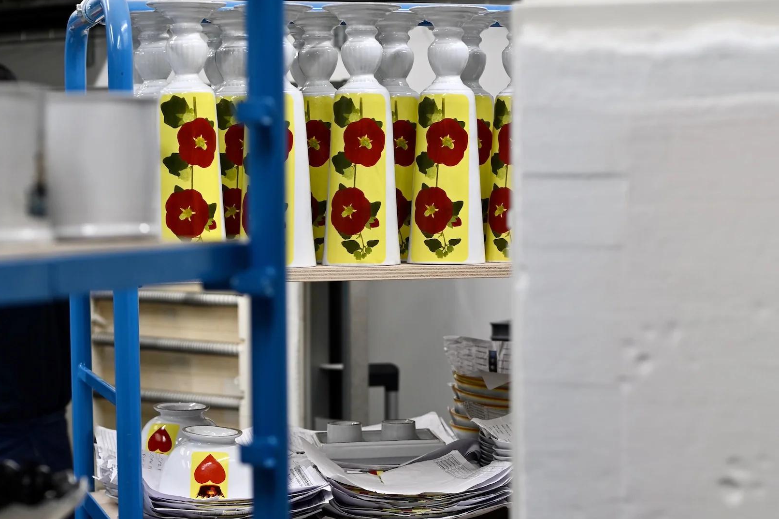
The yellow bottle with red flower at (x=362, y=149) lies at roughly 8 feet from the camera.
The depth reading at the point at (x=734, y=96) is 6 feet.
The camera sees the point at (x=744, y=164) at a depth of 6 feet.
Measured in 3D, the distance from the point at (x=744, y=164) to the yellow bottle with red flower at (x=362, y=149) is 2 feet.
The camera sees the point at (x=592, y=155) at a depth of 6 feet.
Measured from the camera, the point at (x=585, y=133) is 6 feet away.
